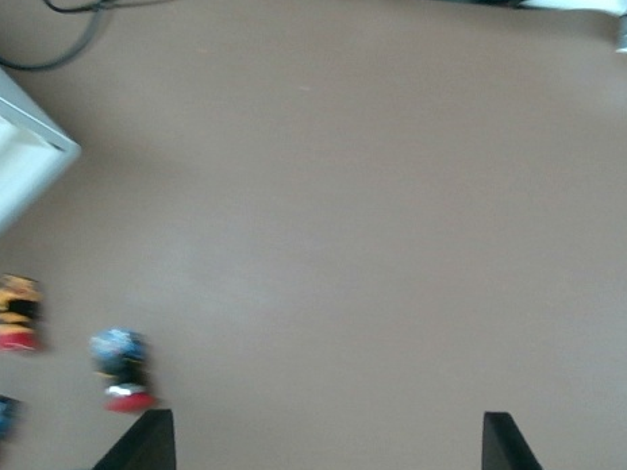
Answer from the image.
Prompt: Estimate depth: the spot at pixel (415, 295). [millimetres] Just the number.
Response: 504

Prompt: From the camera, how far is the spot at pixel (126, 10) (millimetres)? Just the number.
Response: 668

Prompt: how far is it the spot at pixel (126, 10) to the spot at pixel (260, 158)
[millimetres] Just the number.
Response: 275

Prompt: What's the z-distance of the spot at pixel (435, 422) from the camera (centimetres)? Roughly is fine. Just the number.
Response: 47

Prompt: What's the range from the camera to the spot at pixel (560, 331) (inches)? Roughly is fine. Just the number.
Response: 18

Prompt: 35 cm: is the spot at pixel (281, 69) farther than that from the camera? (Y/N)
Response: Y

